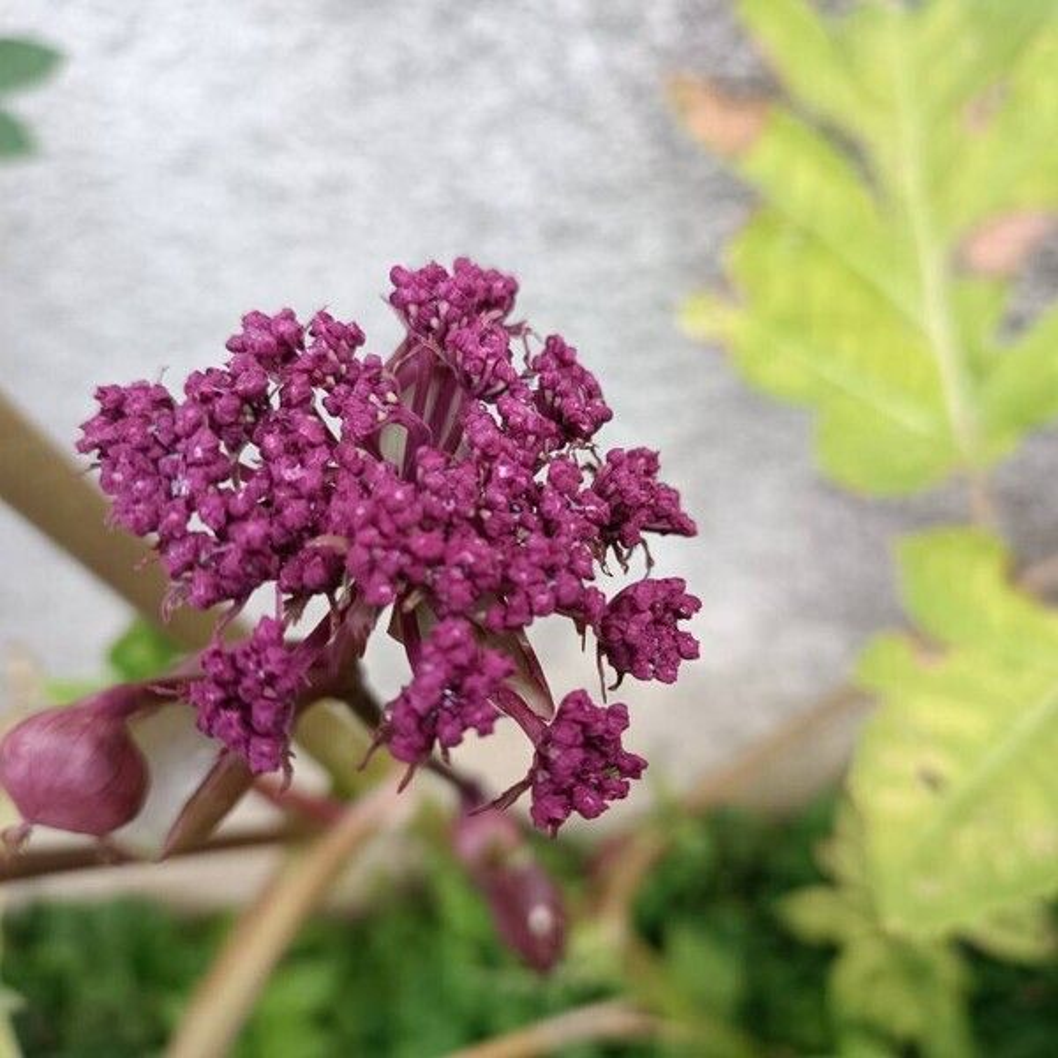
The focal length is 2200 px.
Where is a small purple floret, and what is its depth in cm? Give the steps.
Location: (251, 695)
Opposite edges: (251, 769), (263, 618)
Span in the image = sqrt((263 - 251)^2 + (769 - 618)^2) = 151 px
Actual span: about 1.9 cm
Depth = focal length * actual span / span in the image = 2200 * 1.9 / 151 = 27.7 cm
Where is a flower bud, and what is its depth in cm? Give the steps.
Location: (514, 887)
Opposite edges: (473, 815), (554, 965)
Span in the image = sqrt((554 - 473)^2 + (965 - 815)^2) = 170 px
Actual span: about 2.9 cm
Depth = focal length * actual span / span in the image = 2200 * 2.9 / 170 = 37.5 cm
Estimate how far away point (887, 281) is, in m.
0.401
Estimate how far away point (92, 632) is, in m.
0.481
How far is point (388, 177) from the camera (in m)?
0.391
